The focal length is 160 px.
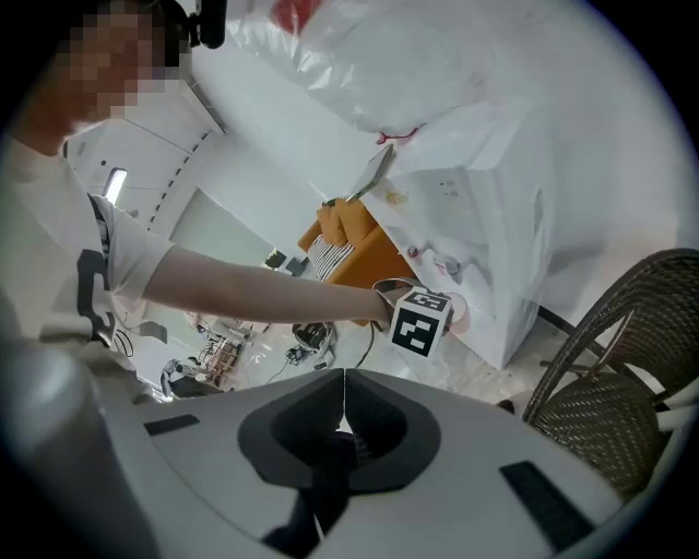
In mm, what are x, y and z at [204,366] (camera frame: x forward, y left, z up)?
(2695, 3078, -1740)

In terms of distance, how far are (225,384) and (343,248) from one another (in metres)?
3.739

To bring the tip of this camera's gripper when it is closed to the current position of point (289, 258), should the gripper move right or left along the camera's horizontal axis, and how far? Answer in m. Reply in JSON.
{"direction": "left", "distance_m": 1.107}

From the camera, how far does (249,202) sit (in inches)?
96.64

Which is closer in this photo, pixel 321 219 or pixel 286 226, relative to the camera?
pixel 321 219

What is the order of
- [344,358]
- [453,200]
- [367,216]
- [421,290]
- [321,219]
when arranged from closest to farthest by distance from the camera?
[453,200] → [421,290] → [367,216] → [344,358] → [321,219]

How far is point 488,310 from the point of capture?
0.299m

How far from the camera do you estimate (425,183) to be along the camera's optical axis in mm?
162

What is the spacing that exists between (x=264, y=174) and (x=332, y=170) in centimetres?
211.8

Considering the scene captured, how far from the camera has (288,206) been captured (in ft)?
8.750

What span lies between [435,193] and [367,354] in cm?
109.9

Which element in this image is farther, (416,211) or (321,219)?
(321,219)

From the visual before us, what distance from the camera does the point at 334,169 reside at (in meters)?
0.994

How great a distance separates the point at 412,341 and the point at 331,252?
4.610 feet

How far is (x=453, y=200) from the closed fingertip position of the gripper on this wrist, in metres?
0.194

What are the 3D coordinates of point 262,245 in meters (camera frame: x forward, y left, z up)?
(2.909, 1.617, 0.779)

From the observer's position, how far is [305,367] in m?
1.466

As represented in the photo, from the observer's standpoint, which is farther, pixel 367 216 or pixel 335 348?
pixel 335 348

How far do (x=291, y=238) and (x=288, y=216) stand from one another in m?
0.403

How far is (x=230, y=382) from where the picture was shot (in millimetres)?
2597

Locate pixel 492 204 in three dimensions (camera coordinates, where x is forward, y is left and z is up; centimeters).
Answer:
(11.4, -13.3, 7.5)

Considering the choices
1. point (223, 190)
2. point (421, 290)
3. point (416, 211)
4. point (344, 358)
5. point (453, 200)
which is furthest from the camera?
point (223, 190)

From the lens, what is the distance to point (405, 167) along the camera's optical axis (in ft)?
0.589

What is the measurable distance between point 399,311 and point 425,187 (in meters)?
0.157

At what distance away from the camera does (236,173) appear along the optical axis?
85.69 inches

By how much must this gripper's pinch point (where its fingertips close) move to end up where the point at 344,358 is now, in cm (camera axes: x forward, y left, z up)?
(110.4, 1.4, -50.8)

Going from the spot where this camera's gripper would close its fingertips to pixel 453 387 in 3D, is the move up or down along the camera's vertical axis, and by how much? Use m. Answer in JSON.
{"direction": "down", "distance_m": 0.427}
